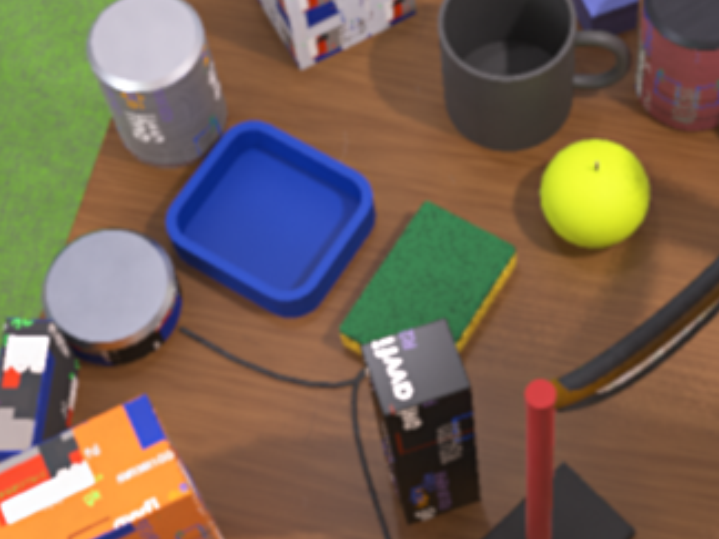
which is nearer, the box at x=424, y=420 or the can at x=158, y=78 the box
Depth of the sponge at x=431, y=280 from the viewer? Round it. roughly 112 cm
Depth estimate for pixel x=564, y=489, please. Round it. roughly 106 cm
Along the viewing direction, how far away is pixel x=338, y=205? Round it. roughly 117 cm
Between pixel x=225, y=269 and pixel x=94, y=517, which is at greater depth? pixel x=225, y=269
